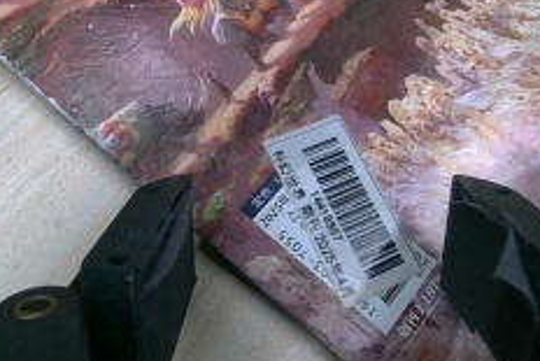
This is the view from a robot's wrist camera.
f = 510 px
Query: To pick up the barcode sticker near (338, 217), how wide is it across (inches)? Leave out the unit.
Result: 0.8
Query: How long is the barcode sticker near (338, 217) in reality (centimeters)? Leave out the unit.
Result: 4.2
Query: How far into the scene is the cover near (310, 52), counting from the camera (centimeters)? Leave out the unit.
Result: 13.0
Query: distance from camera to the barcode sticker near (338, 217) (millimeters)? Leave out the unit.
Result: 116
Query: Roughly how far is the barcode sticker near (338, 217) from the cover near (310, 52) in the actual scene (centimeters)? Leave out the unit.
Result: 4.4
